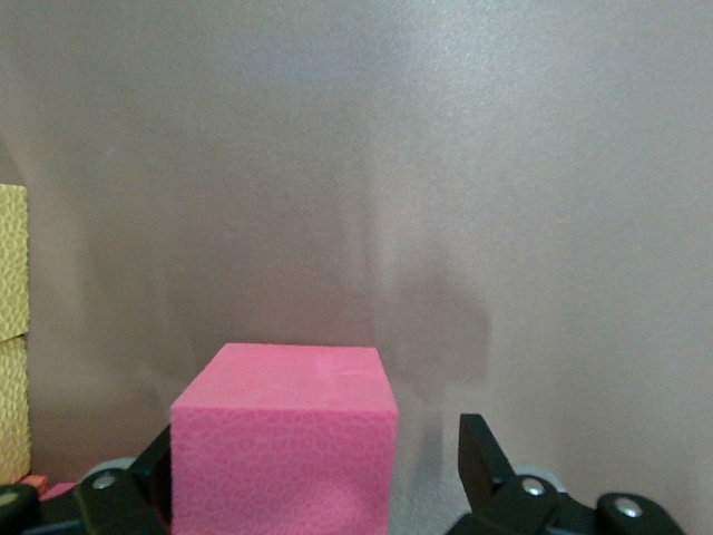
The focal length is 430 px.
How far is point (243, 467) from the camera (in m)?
0.113
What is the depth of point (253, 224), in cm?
16.7
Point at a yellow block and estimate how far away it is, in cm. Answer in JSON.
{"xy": [13, 195], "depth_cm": 16.3}
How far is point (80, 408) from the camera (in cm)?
17.9
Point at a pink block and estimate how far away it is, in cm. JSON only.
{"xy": [283, 429], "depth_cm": 11.2}
